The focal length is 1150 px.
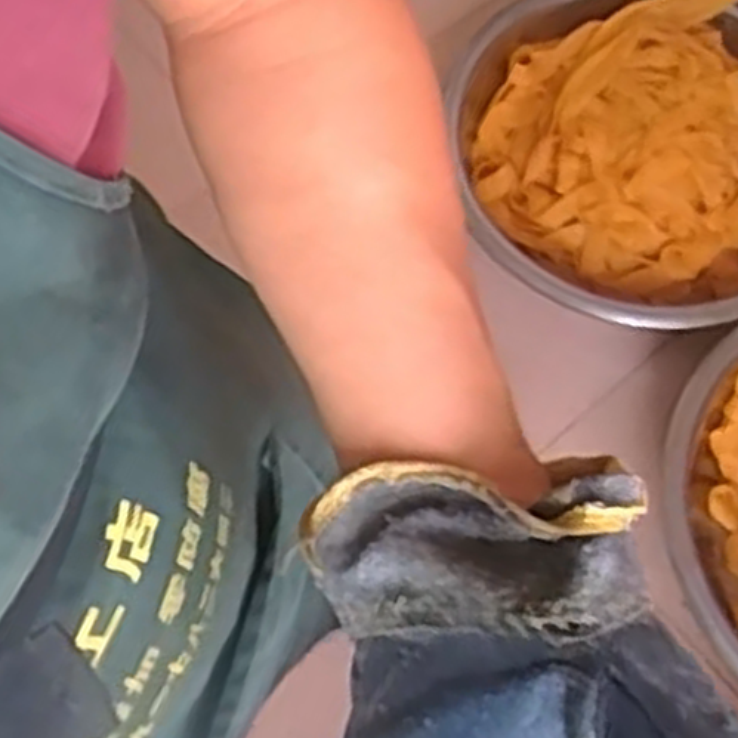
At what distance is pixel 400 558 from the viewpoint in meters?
0.34

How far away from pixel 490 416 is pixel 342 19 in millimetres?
141

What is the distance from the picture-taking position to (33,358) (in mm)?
289

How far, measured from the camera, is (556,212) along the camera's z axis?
57.12 inches

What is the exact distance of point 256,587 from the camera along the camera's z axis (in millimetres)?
496

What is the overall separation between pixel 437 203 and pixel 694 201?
1.09m

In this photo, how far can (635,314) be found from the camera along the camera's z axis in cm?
135.3

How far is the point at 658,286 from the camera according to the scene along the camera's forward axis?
1.45m

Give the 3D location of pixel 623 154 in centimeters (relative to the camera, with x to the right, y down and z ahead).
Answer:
(32.3, -27.2, 141.5)

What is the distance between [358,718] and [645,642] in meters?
0.09

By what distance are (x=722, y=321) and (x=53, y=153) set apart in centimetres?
116.0

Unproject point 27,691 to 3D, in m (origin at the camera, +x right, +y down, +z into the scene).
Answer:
(-0.087, 0.081, 0.313)

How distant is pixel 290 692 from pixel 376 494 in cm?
43.1

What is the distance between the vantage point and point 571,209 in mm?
1439

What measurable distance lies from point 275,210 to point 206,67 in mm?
61

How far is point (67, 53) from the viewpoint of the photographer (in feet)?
0.89

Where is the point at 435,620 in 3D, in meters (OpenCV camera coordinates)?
(0.020, 0.071, 0.336)

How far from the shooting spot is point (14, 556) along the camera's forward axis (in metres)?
0.29
